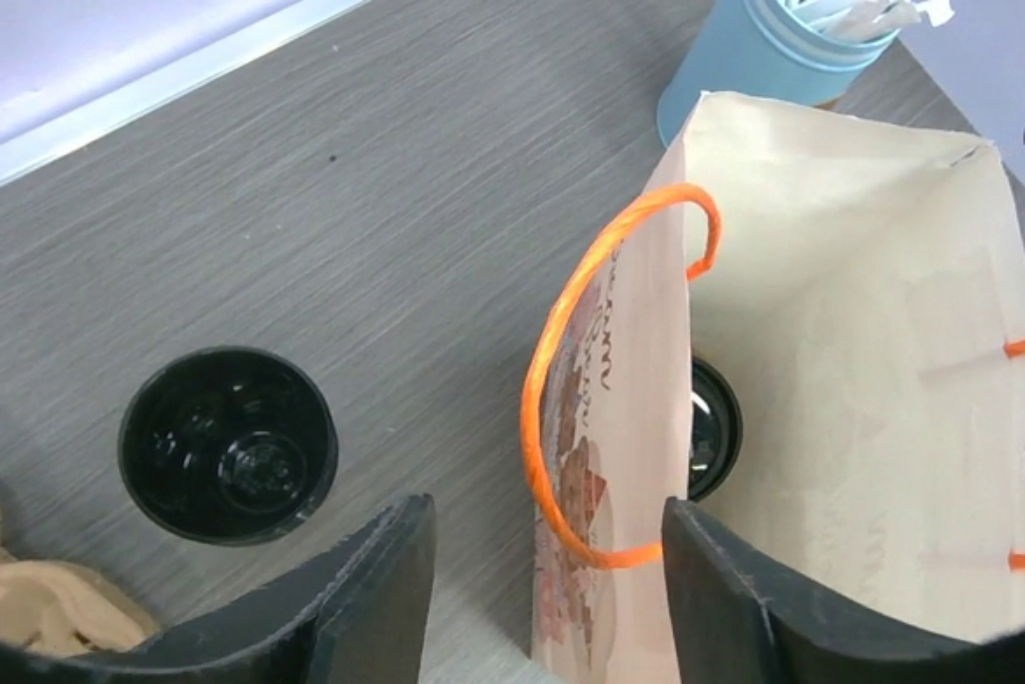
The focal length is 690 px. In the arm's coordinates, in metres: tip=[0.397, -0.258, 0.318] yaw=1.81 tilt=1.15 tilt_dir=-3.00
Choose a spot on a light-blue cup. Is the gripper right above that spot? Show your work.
Light-blue cup: pixel (754, 48)
Spot straight below the gripper: (451, 577)
Error right in the image ≈ 0.164 m
Error up in the image ≈ 0.313 m
Image right, in the arm's axes = (cos(yaw), sin(yaw)) = (cos(1.81), sin(1.81)) = (-0.237, 0.972)
Image up, in the arm's axes = (-sin(yaw), cos(yaw)) = (-0.972, -0.237)
Move = error right × image right + error up × image up = 0.164 × (-0.237, 0.972) + 0.313 × (-0.972, -0.237) = (-0.343, 0.085) m
Goal = tip + move = (0.397, -0.258) + (-0.343, 0.085) = (0.054, -0.173) m
Distance to move = √((-0.343)² + 0.085²) = 0.353 m
Lined up (within 0.02 m)? 0.353 ≥ 0.02, so no
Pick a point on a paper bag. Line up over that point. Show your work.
Paper bag: pixel (866, 302)
Spot straight below the gripper: (451, 577)
Error right in the image ≈ 0.167 m
Error up in the image ≈ 0.113 m
Image right, in the arm's axes = (cos(yaw), sin(yaw)) = (cos(1.81), sin(1.81)) = (-0.237, 0.972)
Image up, in the arm's axes = (-sin(yaw), cos(yaw)) = (-0.972, -0.237)
Move = error right × image right + error up × image up = 0.167 × (-0.237, 0.972) + 0.113 × (-0.972, -0.237) = (-0.149, 0.136) m
Goal = tip + move = (0.397, -0.258) + (-0.149, 0.136) = (0.248, -0.122) m
Distance to move = √((-0.149)² + 0.136²) = 0.202 m
Lined up before moving (within 0.02 m)? 0.202 ≥ 0.02, so no
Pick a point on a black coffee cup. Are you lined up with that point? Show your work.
Black coffee cup: pixel (228, 451)
Spot straight below the gripper: (451, 577)
Error right in the image ≈ -0.128 m
Error up in the image ≈ 0.064 m
Image right, in the arm's axes = (cos(yaw), sin(yaw)) = (cos(1.81), sin(1.81)) = (-0.237, 0.972)
Image up, in the arm's axes = (-sin(yaw), cos(yaw)) = (-0.972, -0.237)
Move = error right × image right + error up × image up = -0.128 × (-0.237, 0.972) + 0.064 × (-0.972, -0.237) = (-0.032, -0.140) m
Goal = tip + move = (0.397, -0.258) + (-0.032, -0.140) = (0.365, -0.398) m
Distance to move = √((-0.032)² + (-0.140)²) = 0.144 m
Lined up (within 0.02 m)? 0.144 ≥ 0.02, so no
